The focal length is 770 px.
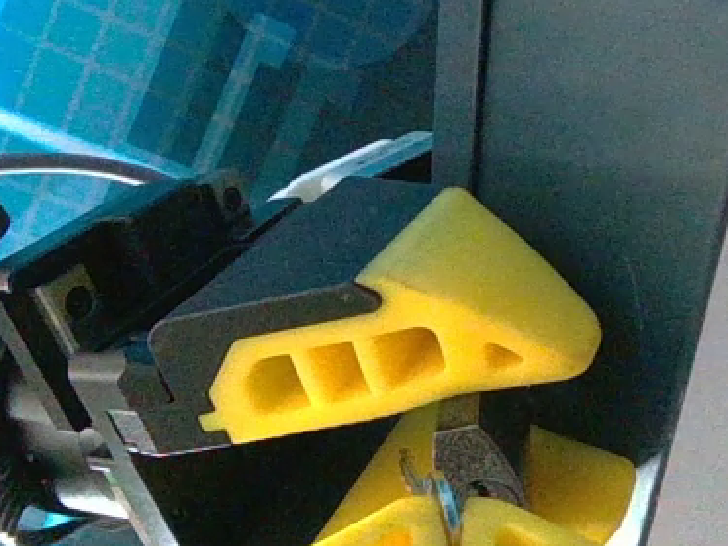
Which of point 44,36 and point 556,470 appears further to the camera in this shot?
point 44,36

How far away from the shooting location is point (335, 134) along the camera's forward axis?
2.085ft

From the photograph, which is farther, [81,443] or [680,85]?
[81,443]

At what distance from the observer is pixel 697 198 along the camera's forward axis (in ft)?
0.37

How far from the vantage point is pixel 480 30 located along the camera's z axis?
142mm

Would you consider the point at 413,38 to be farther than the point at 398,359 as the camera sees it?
Yes

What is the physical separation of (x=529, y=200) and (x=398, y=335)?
40mm

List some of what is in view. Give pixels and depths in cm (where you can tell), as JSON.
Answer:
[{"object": "dark box", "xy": [699, 153], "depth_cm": 11.2}, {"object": "small dark padlock", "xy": [494, 464], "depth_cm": 11.9}, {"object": "key", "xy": [441, 492]}]

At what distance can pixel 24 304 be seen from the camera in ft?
0.46

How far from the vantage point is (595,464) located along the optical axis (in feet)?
0.45

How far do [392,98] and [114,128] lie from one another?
0.22 metres

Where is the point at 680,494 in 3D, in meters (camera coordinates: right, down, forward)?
(0.061, 0.043, 0.144)

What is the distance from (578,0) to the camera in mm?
125

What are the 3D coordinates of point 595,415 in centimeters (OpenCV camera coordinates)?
(4.4, 2.7, 14.3)

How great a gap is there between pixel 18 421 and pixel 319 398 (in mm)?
84

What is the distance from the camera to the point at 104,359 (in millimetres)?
134

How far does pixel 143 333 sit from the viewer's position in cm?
14.0

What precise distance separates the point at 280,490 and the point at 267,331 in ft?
0.18
